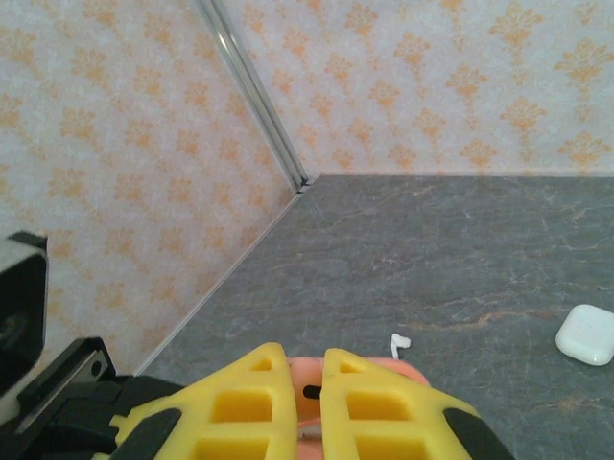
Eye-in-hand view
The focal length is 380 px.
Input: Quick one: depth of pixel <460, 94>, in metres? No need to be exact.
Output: 0.57 m
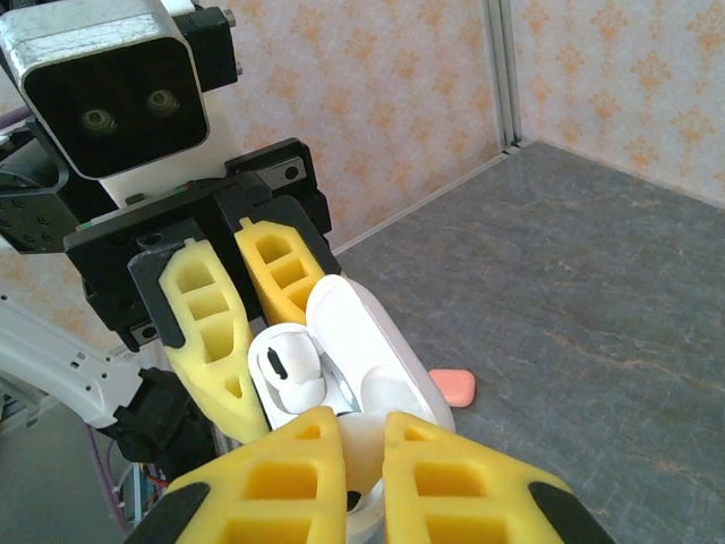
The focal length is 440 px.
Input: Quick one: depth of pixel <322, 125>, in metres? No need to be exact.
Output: 0.77 m
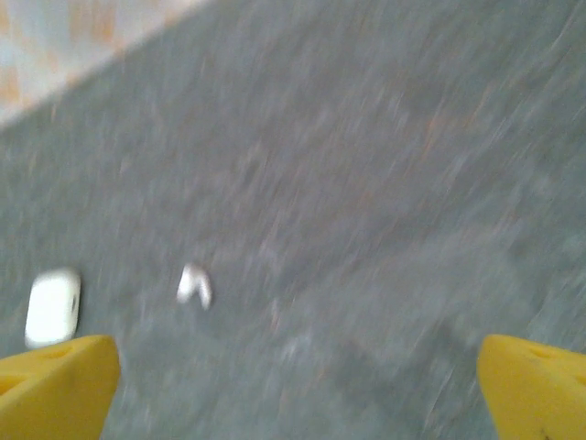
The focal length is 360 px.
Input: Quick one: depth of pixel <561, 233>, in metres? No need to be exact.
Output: 0.21 m
